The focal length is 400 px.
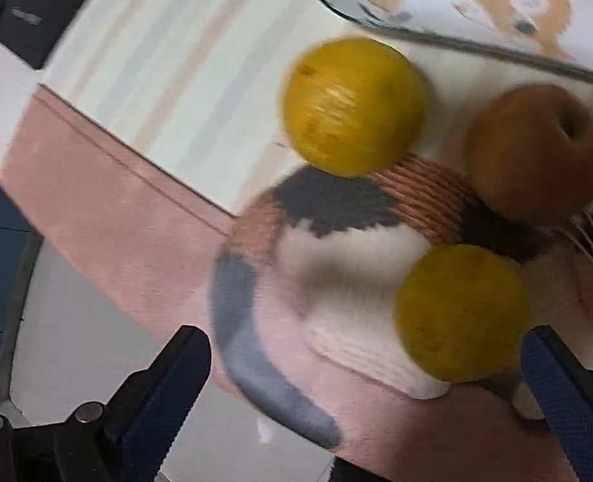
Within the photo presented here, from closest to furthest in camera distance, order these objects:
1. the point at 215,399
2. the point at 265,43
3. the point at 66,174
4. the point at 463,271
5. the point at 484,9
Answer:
the point at 463,271 < the point at 484,9 < the point at 265,43 < the point at 66,174 < the point at 215,399

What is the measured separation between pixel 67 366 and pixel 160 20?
1.318 meters

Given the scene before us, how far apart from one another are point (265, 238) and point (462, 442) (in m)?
0.150

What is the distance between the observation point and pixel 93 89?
23.9cm

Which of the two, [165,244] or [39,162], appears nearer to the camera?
[165,244]

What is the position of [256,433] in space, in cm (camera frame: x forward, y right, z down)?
(99.9, -12.6, 53.0)

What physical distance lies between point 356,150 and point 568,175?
0.083m

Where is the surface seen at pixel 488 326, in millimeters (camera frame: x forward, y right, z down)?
(132, 70, 33)

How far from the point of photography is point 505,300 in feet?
0.437

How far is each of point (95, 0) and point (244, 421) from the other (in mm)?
1020

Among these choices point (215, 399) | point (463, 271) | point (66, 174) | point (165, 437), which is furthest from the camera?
point (215, 399)

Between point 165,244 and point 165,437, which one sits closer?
point 165,437

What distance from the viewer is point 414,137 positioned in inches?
6.08

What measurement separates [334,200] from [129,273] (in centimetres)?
13.0

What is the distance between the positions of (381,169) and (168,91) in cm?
14.5

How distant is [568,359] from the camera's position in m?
0.078

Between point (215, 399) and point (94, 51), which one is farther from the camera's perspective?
point (215, 399)

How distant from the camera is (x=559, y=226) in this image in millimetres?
169

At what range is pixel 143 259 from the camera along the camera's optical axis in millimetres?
221

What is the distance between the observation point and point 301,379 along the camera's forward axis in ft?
0.645

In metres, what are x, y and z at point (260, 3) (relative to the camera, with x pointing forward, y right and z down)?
(0.212, -0.027, -0.144)

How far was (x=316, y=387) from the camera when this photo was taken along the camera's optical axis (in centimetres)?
19.5

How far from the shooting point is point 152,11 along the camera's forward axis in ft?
0.760
